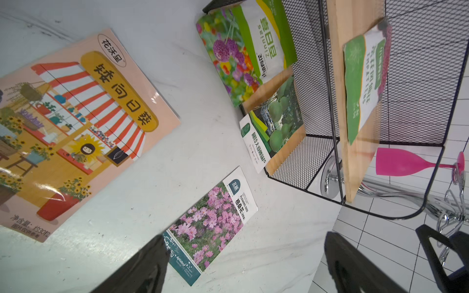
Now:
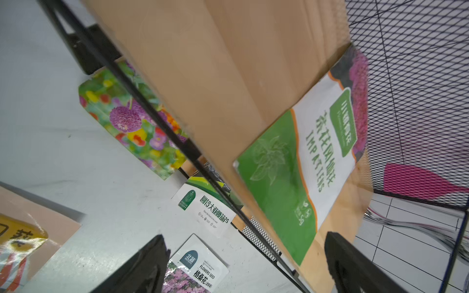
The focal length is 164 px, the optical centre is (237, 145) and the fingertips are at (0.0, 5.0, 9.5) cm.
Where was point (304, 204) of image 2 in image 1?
[357, 104]
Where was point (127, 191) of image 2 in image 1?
[207, 110]
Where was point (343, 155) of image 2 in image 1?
[375, 88]
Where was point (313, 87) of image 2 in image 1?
[371, 29]
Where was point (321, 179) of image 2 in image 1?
[366, 93]
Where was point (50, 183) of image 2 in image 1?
[166, 84]
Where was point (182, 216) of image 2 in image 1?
[236, 145]
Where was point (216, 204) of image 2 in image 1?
[260, 143]
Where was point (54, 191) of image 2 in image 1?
[167, 91]
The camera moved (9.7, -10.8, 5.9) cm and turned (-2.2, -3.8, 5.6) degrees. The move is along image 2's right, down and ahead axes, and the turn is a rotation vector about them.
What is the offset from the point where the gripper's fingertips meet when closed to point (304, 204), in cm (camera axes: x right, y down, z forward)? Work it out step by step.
Same point in image 1: (357, 104)
Lens distortion: small
Corrected for the turn = (357, 104) rotated by (2.2, 3.8, -5.6) degrees = (371, 82)
Disparity in y = 82 − 204 = -122 px
Pixels from centre = 82 − 145 = -63 px
Depth = (focal length × move down − pixels from centre × move ahead) ÷ disparity = (164 × (-10.8) − (-63) × 5.9) ÷ (-122) = (-1771.2 − (-371.7)) ÷ (-122) = -1399.5 ÷ (-122) = 11.5 cm
Right of the camera ≈ 4.7 cm
Down from the camera ≈ 3.9 cm
From the fingertips = (right, down, depth) − fingertips = (4.7, 3.9, 11.5) − (0.0, 5.0, 9.5) = (4.7, -1.1, 2.0) cm
Between the fingers? no
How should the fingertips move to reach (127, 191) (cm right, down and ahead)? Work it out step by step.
Same point in image 1: (207, 110)
Lens distortion: small
Corrected for the turn = (207, 110) rotated by (2.2, 3.8, -5.6) degrees = (214, 106)
Disparity in x = 214 − 127 = 87 px
Pixels from centre = 214 − 237 = -23 px
Depth = (focal length × move right − pixels from centre × move ahead) ÷ disparity = (164 × 9.7 − (-23) × 5.9) ÷ 87 = (1590.8 − (-135.7)) ÷ 87 = 1726.5 ÷ 87 = 19.8 cm
Right of the camera ≈ -13.2 cm
Down from the camera ≈ 5.2 cm
From the fingertips = (right, down, depth) − fingertips = (-13.2, 5.2, 19.8) − (0.0, 5.0, 9.5) = (-13.2, 0.2, 10.3) cm
Between the fingers? no
